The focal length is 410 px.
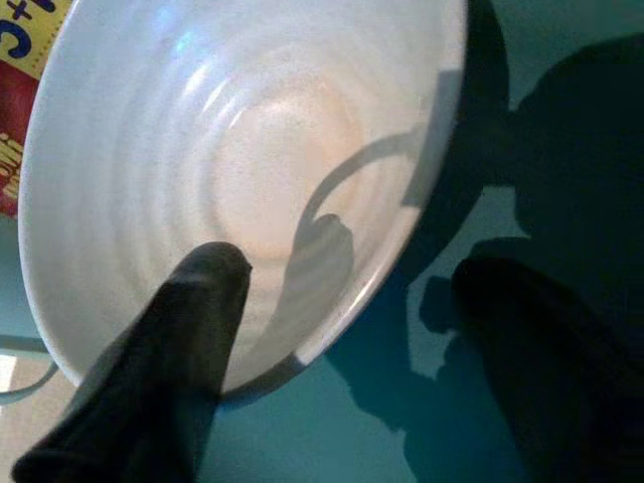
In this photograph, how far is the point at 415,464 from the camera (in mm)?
100

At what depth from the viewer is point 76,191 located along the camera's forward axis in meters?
0.16

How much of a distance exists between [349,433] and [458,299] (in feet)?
0.16

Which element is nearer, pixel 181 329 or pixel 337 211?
pixel 181 329

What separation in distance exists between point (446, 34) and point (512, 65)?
0.05 m

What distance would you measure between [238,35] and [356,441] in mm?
142

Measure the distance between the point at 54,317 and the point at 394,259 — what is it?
120 mm

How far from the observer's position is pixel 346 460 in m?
0.11

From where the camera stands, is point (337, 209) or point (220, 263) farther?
point (337, 209)

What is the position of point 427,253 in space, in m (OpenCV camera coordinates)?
(0.029, 0.005, 0.112)

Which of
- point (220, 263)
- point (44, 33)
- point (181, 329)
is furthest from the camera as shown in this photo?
point (44, 33)

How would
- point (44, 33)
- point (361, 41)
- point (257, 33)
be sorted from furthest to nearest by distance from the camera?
point (44, 33)
point (257, 33)
point (361, 41)

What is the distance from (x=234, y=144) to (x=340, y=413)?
0.341 feet

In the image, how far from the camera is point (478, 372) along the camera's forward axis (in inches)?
3.87

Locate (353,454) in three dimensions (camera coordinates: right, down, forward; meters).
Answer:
(0.009, 0.058, 0.109)

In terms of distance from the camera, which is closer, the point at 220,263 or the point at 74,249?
the point at 220,263

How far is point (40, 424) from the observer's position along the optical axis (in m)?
0.23

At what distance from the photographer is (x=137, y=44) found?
0.516 ft

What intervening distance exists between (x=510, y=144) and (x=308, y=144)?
6.4 cm

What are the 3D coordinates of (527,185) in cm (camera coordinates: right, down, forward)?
(5.2, -1.3, 10.1)

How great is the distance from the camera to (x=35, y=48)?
0.637ft

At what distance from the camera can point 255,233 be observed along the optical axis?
0.488ft

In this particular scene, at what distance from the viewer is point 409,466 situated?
0.331 ft
